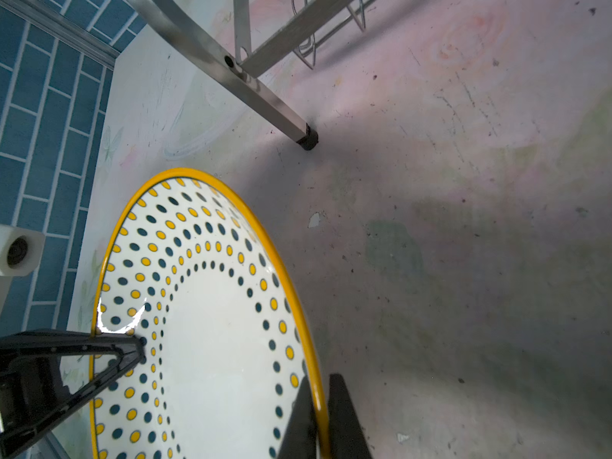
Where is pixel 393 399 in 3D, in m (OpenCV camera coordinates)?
(0.050, 0.091, 0.143)

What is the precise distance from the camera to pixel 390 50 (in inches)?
7.31

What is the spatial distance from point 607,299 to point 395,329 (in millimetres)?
92

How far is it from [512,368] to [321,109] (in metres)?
0.201

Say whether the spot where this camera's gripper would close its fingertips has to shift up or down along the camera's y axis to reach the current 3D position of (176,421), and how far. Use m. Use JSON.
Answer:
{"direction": "down", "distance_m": 0.067}

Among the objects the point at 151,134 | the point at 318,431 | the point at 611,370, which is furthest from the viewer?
the point at 151,134

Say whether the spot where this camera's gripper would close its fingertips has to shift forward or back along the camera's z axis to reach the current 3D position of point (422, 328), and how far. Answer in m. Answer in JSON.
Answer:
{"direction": "forward", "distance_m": 0.047}

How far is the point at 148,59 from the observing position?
0.490 meters

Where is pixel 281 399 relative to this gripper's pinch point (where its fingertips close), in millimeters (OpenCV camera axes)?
(-16, 23, 29)

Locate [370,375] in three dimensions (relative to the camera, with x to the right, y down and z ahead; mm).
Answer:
(40, 83, 153)

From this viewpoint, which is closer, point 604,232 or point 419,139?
point 604,232

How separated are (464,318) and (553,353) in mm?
36

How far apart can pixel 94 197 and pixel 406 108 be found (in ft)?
1.985

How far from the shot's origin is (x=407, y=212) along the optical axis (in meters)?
0.158

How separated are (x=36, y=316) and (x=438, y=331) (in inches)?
27.77

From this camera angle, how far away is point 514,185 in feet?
0.419

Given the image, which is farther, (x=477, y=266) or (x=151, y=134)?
(x=151, y=134)

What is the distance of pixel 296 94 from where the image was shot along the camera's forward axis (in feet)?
0.776

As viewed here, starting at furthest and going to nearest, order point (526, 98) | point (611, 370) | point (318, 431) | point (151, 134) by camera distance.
point (151, 134), point (526, 98), point (611, 370), point (318, 431)

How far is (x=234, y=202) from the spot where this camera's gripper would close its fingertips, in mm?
73

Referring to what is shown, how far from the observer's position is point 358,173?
184 millimetres

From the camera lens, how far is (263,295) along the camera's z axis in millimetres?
137

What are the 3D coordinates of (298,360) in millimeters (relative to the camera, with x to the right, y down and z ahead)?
(-3, 56, 117)

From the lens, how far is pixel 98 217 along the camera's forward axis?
0.497 metres

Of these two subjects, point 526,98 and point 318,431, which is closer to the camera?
point 318,431

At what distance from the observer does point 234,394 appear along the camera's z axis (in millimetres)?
147

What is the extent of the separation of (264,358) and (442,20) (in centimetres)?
22.1
